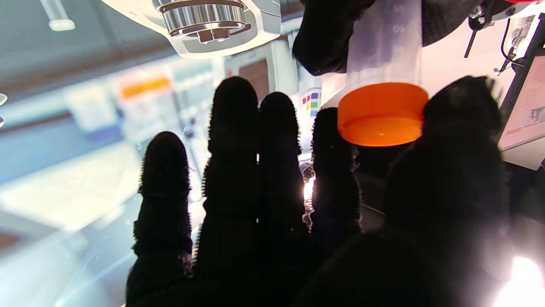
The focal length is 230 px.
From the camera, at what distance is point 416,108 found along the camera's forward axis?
0.10 m

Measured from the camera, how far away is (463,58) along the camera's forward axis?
2.67 m

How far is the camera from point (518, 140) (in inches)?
27.13

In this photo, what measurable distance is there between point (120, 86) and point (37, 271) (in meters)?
0.44

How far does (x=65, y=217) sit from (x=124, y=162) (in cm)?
16.3

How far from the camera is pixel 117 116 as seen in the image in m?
0.54

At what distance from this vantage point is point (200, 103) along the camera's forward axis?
2.363ft

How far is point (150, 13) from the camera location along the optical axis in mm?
544

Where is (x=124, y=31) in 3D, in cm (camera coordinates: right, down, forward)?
(-32.4, -27.1, 50.9)

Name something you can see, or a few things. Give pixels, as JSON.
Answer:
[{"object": "orange cap", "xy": [380, 115]}, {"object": "clear test tube", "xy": [383, 42]}]

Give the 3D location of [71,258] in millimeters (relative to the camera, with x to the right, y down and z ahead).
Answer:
(-461, 241, 531)

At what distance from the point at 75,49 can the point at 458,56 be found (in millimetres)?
3548

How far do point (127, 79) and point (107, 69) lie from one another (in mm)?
43

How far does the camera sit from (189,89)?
677mm

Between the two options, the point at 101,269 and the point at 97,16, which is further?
the point at 101,269

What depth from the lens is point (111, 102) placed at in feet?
1.71

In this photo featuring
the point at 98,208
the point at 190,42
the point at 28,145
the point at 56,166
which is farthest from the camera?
the point at 190,42

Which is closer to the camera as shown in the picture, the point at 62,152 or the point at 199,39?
the point at 62,152
